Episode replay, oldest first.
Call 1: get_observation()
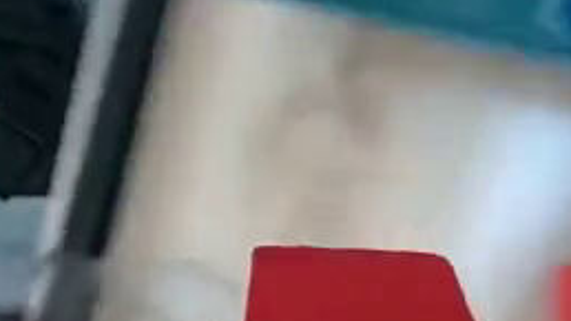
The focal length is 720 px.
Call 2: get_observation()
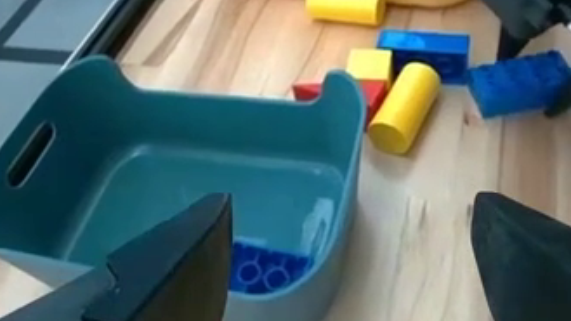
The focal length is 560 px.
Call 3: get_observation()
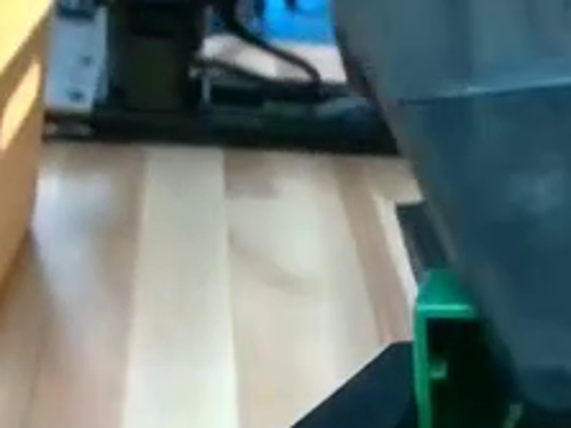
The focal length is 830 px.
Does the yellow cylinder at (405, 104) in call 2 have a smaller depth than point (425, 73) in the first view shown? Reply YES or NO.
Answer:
NO.
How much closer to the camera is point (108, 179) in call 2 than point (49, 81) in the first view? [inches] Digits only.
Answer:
33.8
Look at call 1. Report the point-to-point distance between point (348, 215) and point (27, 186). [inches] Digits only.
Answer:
37.7
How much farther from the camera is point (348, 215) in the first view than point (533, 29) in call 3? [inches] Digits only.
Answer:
8.6
